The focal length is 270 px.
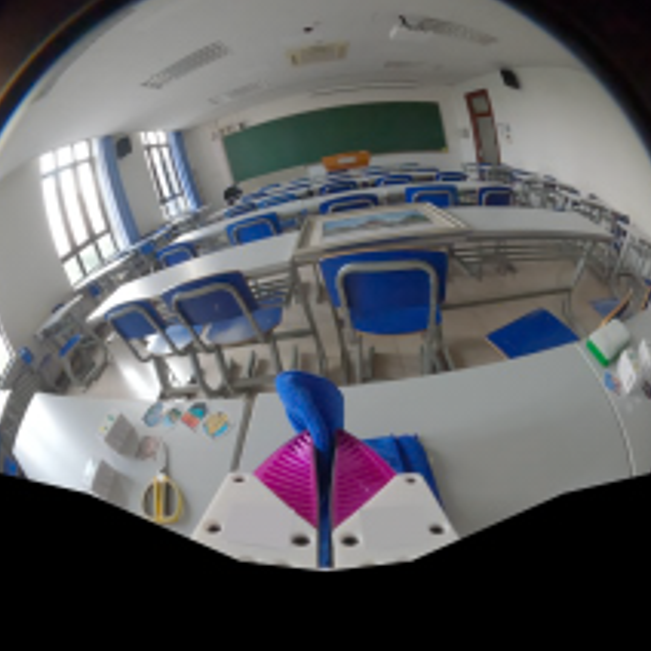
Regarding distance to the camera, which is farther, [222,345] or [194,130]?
[194,130]

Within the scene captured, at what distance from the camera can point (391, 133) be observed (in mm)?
5036

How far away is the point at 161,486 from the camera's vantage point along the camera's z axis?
28.2 cm

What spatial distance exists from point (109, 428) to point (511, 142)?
6.333 meters

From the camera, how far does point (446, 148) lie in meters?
5.156

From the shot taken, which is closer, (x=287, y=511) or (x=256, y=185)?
(x=287, y=511)

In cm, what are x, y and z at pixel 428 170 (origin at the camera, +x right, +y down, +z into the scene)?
(140.3, -212.2, 302.9)

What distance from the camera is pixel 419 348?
1.546 meters

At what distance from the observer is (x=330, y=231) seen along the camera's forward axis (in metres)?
1.043

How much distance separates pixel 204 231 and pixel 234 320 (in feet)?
3.916

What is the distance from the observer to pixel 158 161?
438.1 cm

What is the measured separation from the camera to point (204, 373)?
67.66 inches

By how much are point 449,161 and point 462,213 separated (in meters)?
6.254

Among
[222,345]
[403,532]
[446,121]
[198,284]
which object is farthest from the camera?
[446,121]

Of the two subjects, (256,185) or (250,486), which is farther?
(256,185)

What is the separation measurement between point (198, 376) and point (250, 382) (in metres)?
0.296

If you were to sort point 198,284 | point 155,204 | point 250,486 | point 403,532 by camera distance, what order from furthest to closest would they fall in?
point 155,204
point 198,284
point 250,486
point 403,532

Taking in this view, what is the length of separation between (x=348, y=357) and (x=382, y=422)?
3.879ft

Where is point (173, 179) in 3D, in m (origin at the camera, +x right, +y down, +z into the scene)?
(-3.743, -3.604, 5.088)

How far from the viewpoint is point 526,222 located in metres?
0.854

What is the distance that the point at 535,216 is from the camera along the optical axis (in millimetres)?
918

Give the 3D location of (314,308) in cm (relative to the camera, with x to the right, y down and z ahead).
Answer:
(-8.5, -13.5, 213.3)

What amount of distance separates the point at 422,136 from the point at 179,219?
5817mm
